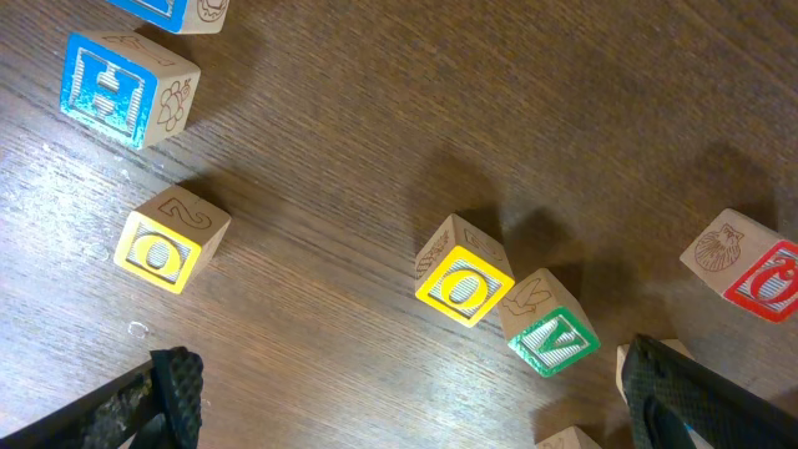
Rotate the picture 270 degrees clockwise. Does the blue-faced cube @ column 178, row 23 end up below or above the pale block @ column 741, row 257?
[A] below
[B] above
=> [A] below
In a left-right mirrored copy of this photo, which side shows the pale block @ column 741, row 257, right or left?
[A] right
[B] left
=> [B] left
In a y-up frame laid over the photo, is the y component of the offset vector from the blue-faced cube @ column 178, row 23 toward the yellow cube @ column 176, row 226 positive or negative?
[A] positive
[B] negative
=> [B] negative
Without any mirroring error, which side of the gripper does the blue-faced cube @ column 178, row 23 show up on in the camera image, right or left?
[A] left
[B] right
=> [A] left
